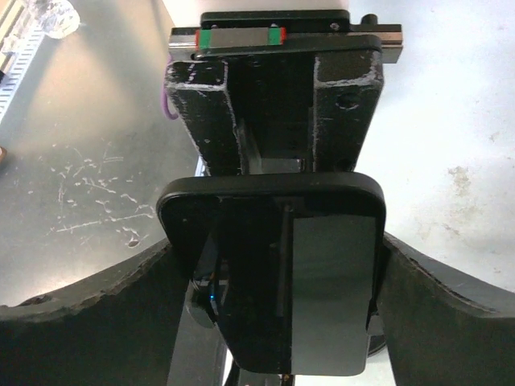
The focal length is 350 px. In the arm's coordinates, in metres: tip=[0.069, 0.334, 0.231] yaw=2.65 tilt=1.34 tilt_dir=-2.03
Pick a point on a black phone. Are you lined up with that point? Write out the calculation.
Black phone: pixel (275, 235)
Spot straight below the gripper: (315, 307)
Error right in the picture ≈ 0.005 m (measured in the arm's xy plane; from this camera angle, the point appears left of the landing spot)
Error up in the picture ≈ -0.011 m (measured in the arm's xy plane; from this camera angle, the point appears above the landing spot)
Picture right, in the arm's axes = (cos(yaw), sin(yaw)) = (cos(2.65), sin(2.65)) = (-0.882, 0.472)
Picture up, in the arm's axes = (-sin(yaw), cos(yaw)) = (-0.472, -0.882)
Move = error right × picture right + error up × picture up = 0.005 × (-0.882, 0.472) + (-0.011) × (-0.472, -0.882) = (0.001, 0.012) m
Target = tip + move = (0.069, 0.334) + (0.001, 0.012) = (0.070, 0.346) m
Distance to move = √(0.001² + 0.012²) = 0.012 m
Lined up (within 0.02 m)? 0.012 < 0.02, so yes
